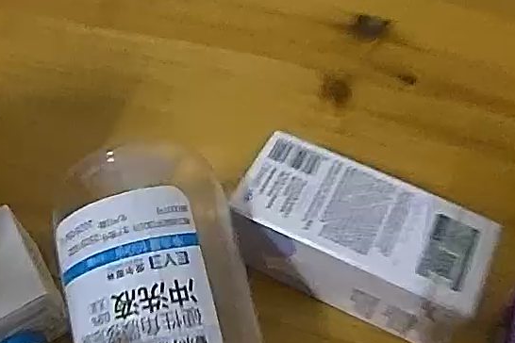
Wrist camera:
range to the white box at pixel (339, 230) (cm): 17.8
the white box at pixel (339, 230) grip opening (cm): 4.7
